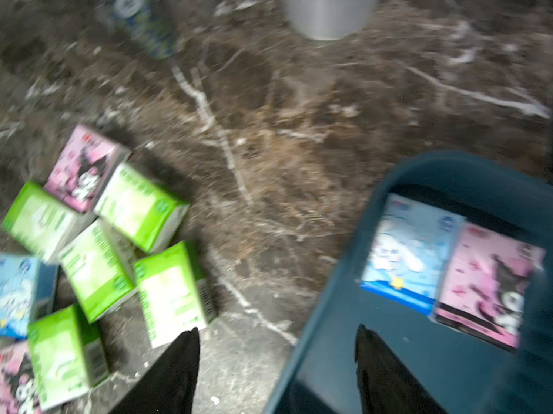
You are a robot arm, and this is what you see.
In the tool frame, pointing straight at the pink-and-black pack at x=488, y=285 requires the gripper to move down.
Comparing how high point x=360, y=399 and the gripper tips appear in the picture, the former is lower.
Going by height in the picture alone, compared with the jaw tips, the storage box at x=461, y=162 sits higher.
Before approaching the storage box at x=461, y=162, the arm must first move 4.6 inches to the right and 1.4 inches up.
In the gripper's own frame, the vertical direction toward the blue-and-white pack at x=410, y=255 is down.
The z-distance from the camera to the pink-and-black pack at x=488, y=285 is 6.9 inches.
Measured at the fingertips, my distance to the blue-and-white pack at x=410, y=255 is 5.4 inches.
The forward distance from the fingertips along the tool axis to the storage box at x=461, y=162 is 3.5 inches.
